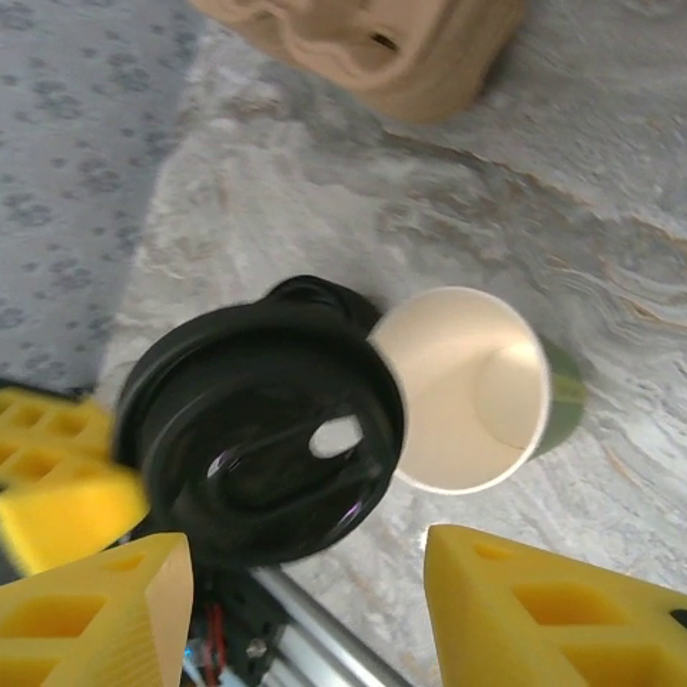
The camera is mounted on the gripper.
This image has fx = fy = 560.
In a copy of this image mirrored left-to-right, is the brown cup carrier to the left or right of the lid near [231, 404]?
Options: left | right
left
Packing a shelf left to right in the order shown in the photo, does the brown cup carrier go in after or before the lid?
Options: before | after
after
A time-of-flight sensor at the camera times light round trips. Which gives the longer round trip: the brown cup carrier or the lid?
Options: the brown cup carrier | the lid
the brown cup carrier
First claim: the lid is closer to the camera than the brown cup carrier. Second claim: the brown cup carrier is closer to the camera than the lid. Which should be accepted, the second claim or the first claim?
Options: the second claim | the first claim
the first claim
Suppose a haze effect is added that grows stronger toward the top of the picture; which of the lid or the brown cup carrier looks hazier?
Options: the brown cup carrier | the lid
the brown cup carrier
